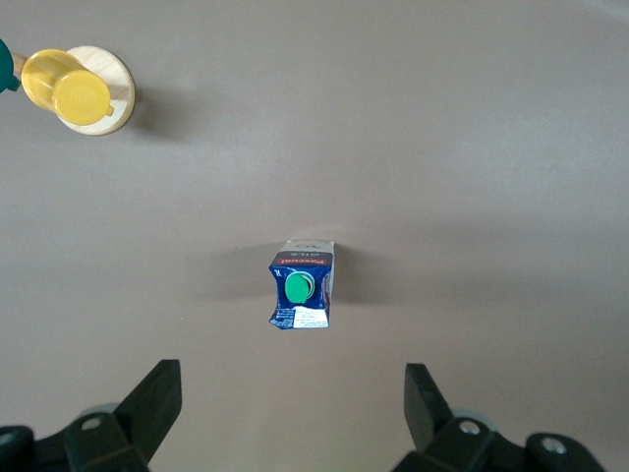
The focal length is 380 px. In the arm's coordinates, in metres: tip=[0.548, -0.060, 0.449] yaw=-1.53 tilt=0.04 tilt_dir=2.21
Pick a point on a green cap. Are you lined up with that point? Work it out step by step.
Green cap: pixel (300, 282)
Going straight down, the gripper lands at: (317, 268)
Offset right in the image ≈ -0.019 m
Offset up in the image ≈ -0.012 m
Image right, in the arm's axes = (cos(yaw), sin(yaw)) = (cos(-1.53), sin(-1.53)) = (0.041, -0.999)
Image up, in the arm's axes = (-sin(yaw), cos(yaw)) = (0.999, 0.041)
Move = offset right × image right + offset up × image up = -0.019 × (0.041, -0.999) + (-0.012) × (0.999, 0.041) = (-0.013, 0.018) m
New position = tip + move = (0.548, -0.060) + (-0.013, 0.018) = (0.535, -0.042) m
Length of the move = √((-0.013)² + 0.018²) = 0.022 m
Lined up (within 0.02 m)? 0.022 ≥ 0.02, so no
